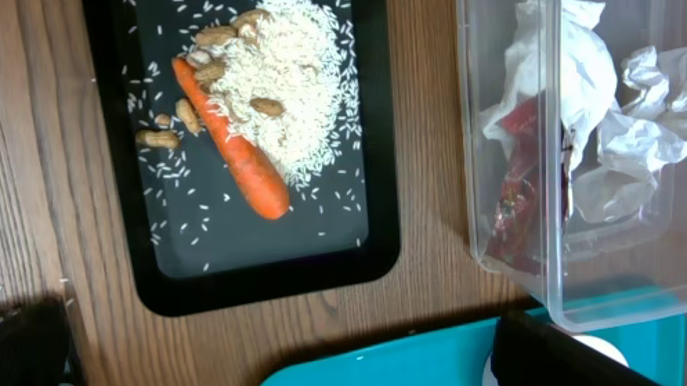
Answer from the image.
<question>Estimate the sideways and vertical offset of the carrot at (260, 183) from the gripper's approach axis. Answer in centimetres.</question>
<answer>left 1.5 cm, then down 7.4 cm</answer>
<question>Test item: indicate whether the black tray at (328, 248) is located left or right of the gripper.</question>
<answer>right</answer>
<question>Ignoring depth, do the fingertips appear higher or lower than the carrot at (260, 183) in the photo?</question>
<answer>lower</answer>
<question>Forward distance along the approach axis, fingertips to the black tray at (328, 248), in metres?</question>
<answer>0.219 m</answer>
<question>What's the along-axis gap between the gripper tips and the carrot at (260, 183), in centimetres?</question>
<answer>20.4 cm</answer>
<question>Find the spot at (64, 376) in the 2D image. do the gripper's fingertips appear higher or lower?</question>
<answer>higher</answer>
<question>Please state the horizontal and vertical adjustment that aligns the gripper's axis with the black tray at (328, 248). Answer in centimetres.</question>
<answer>right 3.6 cm, then down 13.9 cm</answer>
